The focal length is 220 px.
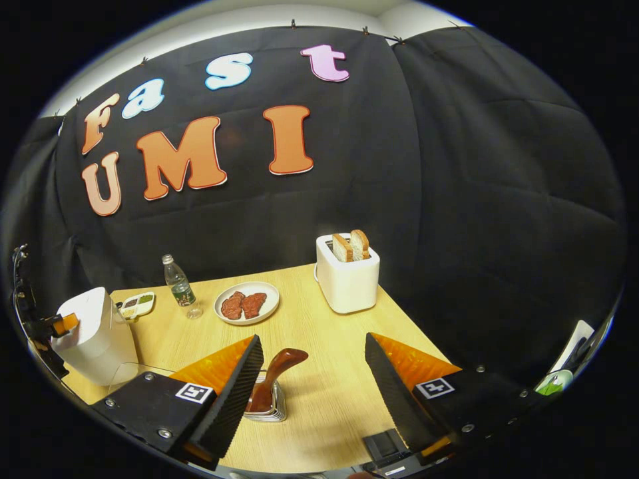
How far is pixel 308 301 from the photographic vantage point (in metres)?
0.568

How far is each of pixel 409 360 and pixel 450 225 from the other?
2.540 ft

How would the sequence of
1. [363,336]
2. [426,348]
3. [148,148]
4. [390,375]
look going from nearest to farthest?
[390,375] < [426,348] < [363,336] < [148,148]

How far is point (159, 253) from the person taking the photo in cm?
71.4

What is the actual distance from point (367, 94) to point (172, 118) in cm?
78.0

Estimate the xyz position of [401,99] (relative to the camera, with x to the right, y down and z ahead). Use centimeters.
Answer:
(36.6, -69.9, 68.4)

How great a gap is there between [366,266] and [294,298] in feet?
0.856

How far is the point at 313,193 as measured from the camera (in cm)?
77.7

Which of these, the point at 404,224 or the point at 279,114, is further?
the point at 404,224

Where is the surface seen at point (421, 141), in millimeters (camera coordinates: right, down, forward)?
(438, -476, 741)

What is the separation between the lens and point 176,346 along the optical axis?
1.304 ft

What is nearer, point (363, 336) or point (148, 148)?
point (363, 336)

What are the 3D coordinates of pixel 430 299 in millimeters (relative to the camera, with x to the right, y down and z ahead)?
(500, 299, 825)

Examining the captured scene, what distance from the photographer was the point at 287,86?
0.593 metres

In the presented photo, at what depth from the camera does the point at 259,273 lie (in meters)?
0.763

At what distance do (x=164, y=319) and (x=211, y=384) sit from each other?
0.659m

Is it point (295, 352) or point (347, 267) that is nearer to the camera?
point (295, 352)

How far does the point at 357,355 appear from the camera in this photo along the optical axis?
0.362 m

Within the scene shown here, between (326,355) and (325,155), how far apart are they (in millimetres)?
717

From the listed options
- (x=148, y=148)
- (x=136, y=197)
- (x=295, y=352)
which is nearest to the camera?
(x=295, y=352)

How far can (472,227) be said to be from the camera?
616 mm

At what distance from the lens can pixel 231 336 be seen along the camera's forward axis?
17.65 inches

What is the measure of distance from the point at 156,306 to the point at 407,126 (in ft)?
4.283
